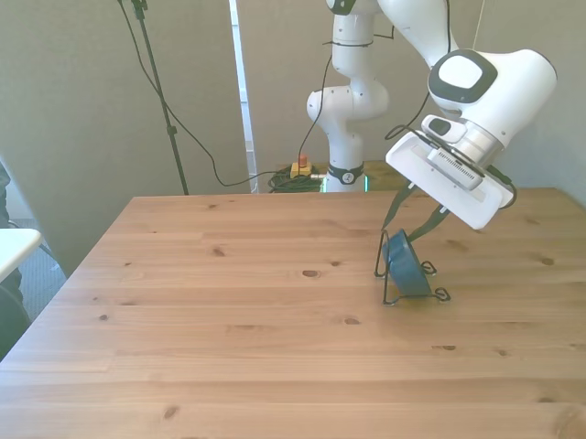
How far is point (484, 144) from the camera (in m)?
0.54
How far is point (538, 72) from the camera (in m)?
0.51
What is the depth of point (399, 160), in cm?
60.5
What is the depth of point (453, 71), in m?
0.56
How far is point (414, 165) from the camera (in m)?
0.60
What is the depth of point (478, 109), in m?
0.55
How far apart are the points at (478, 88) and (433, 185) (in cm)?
15.8
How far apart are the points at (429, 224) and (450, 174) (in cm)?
8.9
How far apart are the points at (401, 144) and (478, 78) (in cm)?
14.5
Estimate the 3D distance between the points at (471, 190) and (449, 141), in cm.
8.8
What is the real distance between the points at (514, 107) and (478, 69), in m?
0.08
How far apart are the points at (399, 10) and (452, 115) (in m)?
0.23
